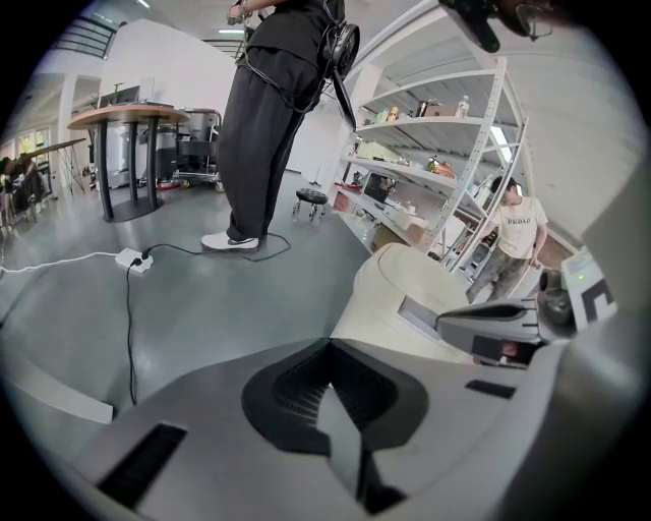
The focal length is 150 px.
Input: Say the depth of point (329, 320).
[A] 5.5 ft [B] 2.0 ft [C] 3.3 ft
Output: B
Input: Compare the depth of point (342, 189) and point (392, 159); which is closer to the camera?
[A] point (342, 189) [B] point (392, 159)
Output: B
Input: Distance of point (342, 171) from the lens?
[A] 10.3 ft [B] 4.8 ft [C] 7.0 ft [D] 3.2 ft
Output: C
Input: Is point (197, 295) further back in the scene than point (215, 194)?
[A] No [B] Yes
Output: A
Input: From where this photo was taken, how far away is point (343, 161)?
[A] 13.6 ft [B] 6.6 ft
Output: B
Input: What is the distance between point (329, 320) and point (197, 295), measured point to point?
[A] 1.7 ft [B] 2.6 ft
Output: A
